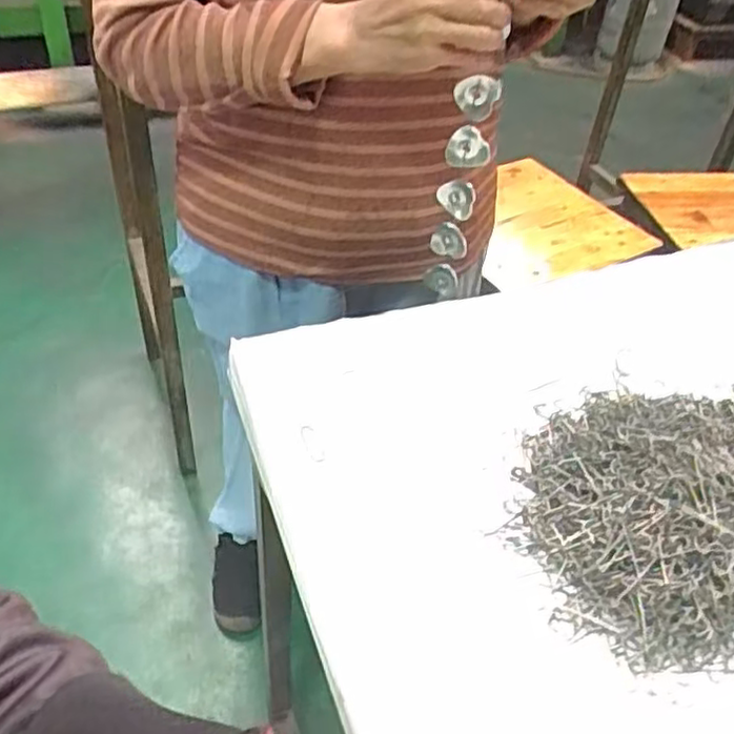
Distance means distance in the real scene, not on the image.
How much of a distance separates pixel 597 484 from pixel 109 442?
1.323 metres

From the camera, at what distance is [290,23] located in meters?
0.537

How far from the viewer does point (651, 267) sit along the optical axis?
2.301ft

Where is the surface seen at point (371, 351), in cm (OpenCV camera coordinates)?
(0.4, -1.3, 59.5)

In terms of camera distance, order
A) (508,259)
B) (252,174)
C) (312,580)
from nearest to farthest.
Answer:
(312,580)
(252,174)
(508,259)

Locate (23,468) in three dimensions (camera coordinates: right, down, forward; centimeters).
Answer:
(-75.9, 22.4, 158.7)

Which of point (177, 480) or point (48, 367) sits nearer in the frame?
point (177, 480)

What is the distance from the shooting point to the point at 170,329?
1.275 metres

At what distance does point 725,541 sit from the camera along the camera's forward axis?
0.426 metres

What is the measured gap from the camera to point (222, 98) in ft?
1.909

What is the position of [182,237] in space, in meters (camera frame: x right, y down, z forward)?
(-0.200, -0.141, 0.778)

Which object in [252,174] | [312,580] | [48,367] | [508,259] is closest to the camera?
[312,580]

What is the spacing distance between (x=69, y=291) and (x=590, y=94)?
1.923 metres

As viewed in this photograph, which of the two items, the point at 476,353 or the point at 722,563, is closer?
the point at 722,563

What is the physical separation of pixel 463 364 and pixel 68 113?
240.2 cm

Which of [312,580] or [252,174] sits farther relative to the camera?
[252,174]

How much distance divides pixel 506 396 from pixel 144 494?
1.099m

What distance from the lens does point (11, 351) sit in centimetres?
181.5

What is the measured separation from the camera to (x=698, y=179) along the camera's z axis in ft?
4.038

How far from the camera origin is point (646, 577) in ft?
1.390

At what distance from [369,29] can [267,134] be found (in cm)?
15.2

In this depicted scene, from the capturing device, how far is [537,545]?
0.461m

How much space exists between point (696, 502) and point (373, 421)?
22.6 cm
